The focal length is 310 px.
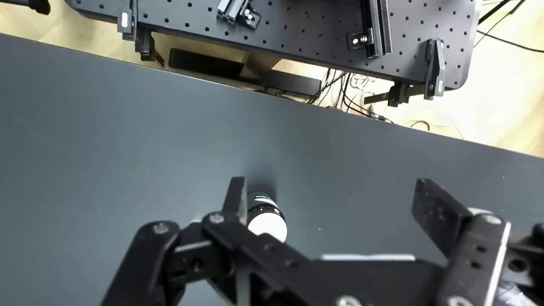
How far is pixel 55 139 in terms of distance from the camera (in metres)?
0.460

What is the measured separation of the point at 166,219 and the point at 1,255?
23.6 cm

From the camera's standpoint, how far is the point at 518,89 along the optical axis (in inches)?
62.55

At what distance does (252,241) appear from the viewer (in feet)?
0.312

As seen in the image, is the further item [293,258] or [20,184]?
[20,184]

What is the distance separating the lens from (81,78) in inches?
18.00

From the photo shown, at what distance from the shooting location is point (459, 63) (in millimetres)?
564

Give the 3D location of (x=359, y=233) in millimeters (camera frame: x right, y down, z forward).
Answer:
(158, 144, 570)

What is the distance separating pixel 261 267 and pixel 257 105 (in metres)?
0.441

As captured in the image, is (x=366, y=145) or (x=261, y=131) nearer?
(x=261, y=131)

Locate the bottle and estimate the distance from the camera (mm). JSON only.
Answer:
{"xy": [268, 221], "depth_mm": 414}

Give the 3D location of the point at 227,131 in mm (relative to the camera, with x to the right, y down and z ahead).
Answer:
(-75, -38, 505)

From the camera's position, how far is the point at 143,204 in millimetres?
493

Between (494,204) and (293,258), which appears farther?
(494,204)

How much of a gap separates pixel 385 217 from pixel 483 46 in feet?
4.664

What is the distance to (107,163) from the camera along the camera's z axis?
47.6cm

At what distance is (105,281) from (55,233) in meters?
0.105

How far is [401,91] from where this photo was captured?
618 millimetres
